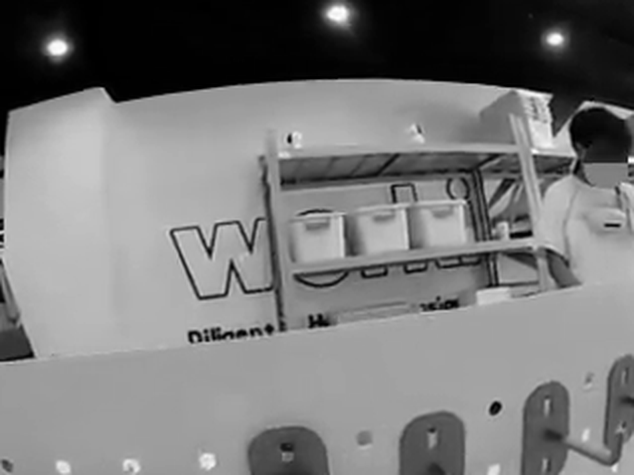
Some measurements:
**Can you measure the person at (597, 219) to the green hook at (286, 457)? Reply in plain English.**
Somewhere around 1.59 m.

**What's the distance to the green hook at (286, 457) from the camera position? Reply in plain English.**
About 0.12 m.

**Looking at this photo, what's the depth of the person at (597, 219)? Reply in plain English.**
About 1.30 m.

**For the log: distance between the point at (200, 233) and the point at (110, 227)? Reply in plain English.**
~0.55 m

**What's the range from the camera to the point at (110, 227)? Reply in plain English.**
Roughly 2.25 m.

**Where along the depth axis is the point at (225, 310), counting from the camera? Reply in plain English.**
The depth is 2.48 m.

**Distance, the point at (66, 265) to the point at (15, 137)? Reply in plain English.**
I'd say 0.97 m.

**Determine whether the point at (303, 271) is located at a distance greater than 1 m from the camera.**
yes

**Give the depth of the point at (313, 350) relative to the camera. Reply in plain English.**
Around 0.13 m.

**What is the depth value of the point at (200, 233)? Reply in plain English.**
2.51 m, roughly.

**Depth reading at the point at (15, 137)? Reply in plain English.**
Somewhere near 2.16 m.

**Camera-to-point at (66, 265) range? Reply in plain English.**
2.13 m.

